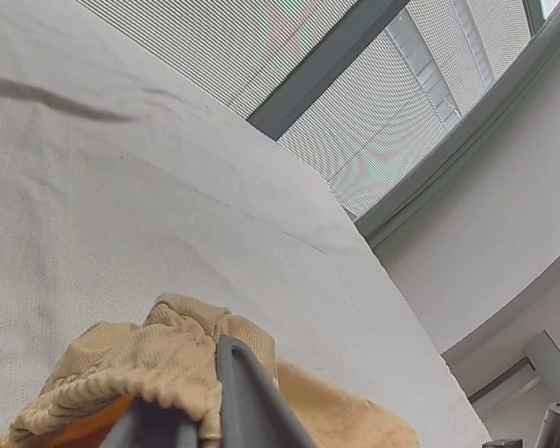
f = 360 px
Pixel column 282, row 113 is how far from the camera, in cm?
~145.0 centimetres
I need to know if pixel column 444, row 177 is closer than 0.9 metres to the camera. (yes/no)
no
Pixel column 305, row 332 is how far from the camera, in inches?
~21.3 inches
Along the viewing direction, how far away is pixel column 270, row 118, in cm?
~147.5 centimetres
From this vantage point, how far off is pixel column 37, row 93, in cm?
~36.9 centimetres
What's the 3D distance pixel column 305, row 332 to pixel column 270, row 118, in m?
~1.113 metres
